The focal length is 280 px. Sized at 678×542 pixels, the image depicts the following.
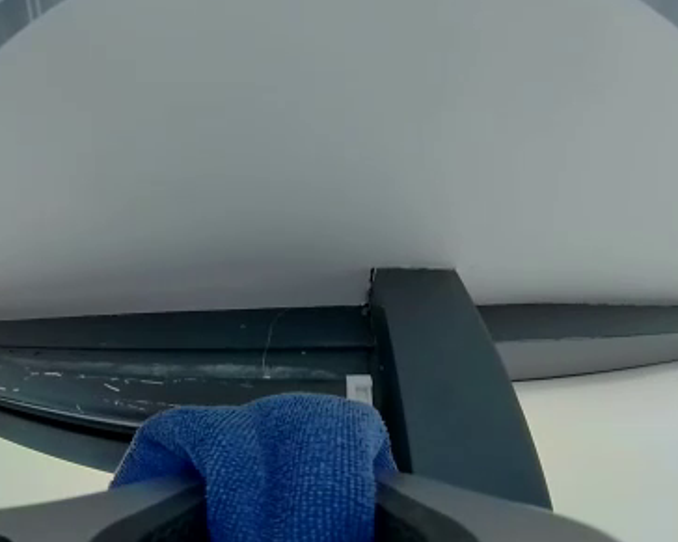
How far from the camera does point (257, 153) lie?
0.192m

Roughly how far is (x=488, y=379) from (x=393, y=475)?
119 millimetres

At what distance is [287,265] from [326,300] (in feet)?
0.186

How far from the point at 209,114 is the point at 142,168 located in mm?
70

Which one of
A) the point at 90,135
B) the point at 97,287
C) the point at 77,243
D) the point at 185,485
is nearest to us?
the point at 185,485

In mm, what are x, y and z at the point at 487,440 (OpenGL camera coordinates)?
(86, -90, -134)

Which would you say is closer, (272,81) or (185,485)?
(185,485)

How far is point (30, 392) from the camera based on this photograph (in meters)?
0.147

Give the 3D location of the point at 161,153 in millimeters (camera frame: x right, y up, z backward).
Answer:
(-127, 93, -180)

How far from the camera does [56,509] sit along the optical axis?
0.030 metres

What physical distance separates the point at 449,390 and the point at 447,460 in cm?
4.4

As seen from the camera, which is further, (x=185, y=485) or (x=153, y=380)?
(x=153, y=380)

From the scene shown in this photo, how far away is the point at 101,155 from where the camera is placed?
17.0 centimetres

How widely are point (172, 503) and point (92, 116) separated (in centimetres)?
24.8

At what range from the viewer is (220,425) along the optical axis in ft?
0.237

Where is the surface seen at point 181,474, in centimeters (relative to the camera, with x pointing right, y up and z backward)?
(-4.9, -6.5, -6.6)

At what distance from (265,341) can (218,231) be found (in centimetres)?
10.6

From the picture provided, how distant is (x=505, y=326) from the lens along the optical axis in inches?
10.51

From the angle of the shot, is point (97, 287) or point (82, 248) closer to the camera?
point (82, 248)

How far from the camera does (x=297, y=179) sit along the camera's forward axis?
8.17 inches

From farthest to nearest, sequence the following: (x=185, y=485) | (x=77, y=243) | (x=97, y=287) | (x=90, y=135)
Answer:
(x=97, y=287) > (x=77, y=243) > (x=90, y=135) > (x=185, y=485)

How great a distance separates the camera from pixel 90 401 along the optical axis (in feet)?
0.488

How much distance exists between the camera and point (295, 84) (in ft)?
0.553
